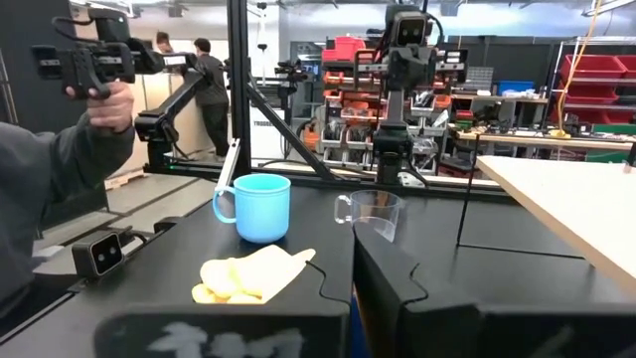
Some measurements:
side offset the mug at <270, 212>:
Left 8.7 centimetres
the mug at <270, 212> distance along gripper axis:
34.6 centimetres
